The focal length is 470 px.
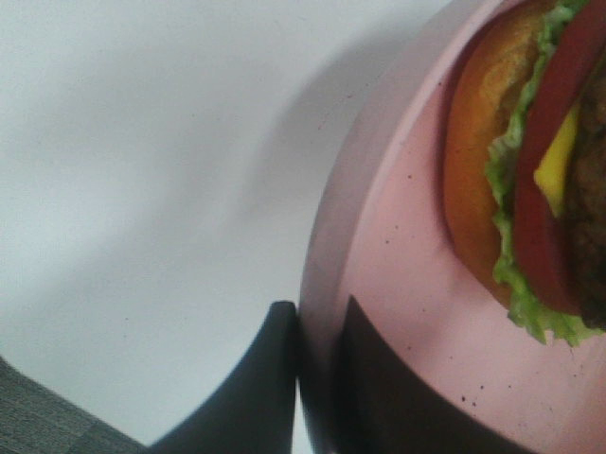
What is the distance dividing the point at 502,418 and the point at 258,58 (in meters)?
0.164

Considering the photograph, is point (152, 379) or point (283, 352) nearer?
point (283, 352)

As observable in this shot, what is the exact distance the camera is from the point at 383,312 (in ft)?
0.419

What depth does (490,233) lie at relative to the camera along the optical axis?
126mm

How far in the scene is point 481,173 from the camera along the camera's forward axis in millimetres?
122

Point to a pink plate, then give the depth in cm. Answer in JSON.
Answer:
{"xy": [399, 285], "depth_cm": 13.0}

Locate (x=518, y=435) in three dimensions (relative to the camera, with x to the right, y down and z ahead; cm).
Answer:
(7.2, 7.6, 16.1)

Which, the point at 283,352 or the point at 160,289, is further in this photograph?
the point at 160,289

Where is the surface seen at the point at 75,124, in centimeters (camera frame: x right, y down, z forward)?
(-8.4, -3.1, 17.7)

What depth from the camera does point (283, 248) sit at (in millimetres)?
236

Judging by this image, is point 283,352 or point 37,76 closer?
point 283,352

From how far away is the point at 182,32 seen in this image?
7.27 inches

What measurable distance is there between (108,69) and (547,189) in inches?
5.98

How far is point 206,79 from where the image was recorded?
0.639ft

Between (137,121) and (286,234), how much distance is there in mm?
88

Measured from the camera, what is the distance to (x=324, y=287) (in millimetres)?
92

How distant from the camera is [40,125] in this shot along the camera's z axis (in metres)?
0.171

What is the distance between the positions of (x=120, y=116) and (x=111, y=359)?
0.346 ft
